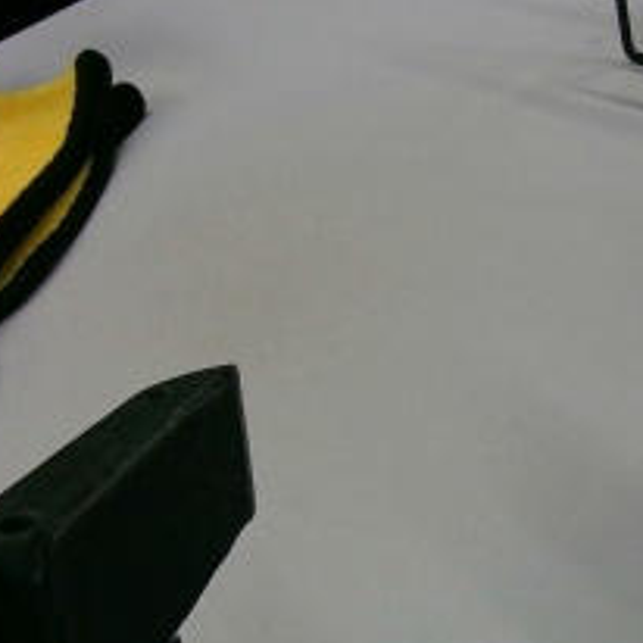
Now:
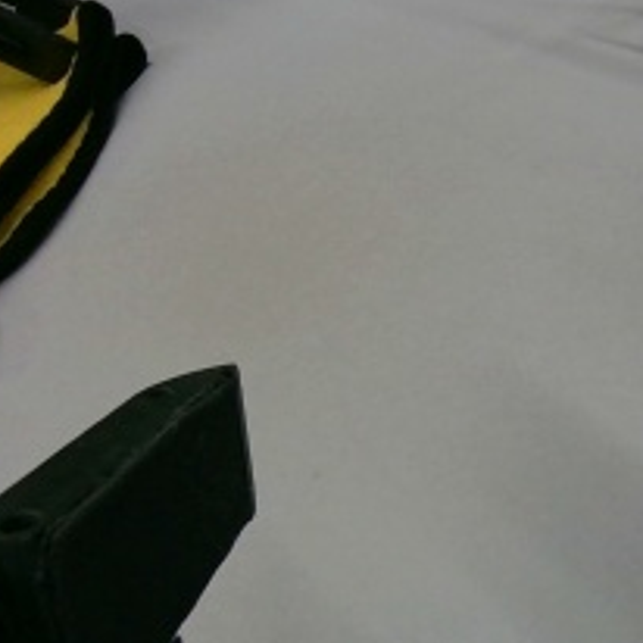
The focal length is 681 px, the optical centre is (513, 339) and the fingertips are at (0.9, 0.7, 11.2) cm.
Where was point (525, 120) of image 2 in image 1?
[504, 164]
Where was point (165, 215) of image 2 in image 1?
[161, 256]
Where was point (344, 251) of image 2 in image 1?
[332, 288]
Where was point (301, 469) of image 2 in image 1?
[286, 494]
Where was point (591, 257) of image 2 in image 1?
[563, 291]
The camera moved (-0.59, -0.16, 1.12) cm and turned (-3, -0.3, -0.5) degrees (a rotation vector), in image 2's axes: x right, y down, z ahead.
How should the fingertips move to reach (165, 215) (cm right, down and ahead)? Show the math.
Same point in image 1: (161, 256)
Lens distortion: small
Corrected for the turn = (161, 256) rotated by (3, 0.3, 0.5) degrees = (164, 217)
Disparity in y = 217 - 215 = 2 px, too small to triangulate
Estimated depth ≈ 25.7 cm
Right of the camera ≈ -13.3 cm
Down from the camera ≈ -4.7 cm
Offset = (right, down, depth) - fingertips = (-13.3, -4.7, 25.7) - (0.9, 0.7, 11.2) = (-14.2, -5.4, 14.5) cm
Would the fingertips close on that exact spot? no
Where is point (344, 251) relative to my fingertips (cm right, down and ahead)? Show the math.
Same point in image 1: (332, 288)
Lens distortion: small
Corrected for the turn = (332, 288) rotated by (3, 0.3, 0.5) degrees = (335, 250)
Disparity in x = 335 - 344 = -9 px, too small to triangulate
Estimated depth ≈ 21.9 cm
Right of the camera = (x - centre x) * depth / focal length = (344 - 513) * 21.9 / 681 = -5.4 cm
Down from the camera = (y - centre y) * depth / focal length = (251 - 339) * 21.9 / 681 = -2.8 cm
Offset = (right, down, depth) - fingertips = (-5.4, -2.8, 21.9) - (0.9, 0.7, 11.2) = (-6.3, -3.5, 10.7) cm
Would the fingertips close on that exact spot? no
